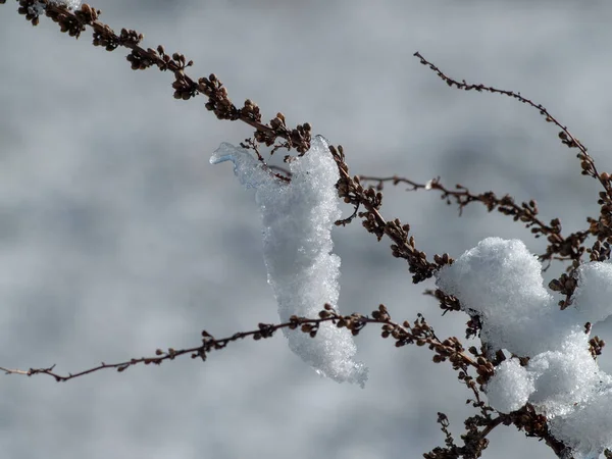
In this image, the depth of the clump of snow near <302, 250> is roughly 23.1 centimetres.
